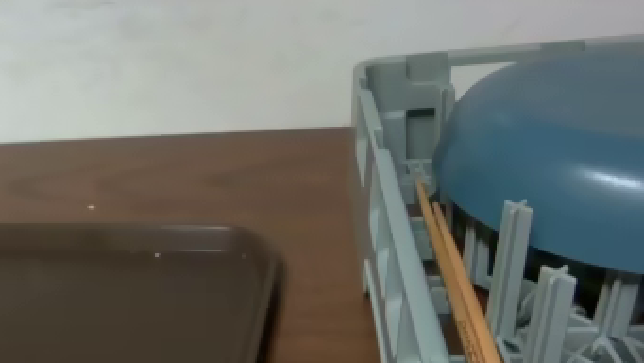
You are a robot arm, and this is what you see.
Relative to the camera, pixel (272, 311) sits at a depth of 15 in.
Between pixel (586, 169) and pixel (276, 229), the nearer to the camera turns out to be pixel (586, 169).
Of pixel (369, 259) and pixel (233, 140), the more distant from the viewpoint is pixel (233, 140).
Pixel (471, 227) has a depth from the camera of 14 in.
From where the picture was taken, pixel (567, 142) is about 12 in away.
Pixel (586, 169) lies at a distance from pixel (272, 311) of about 7 in.
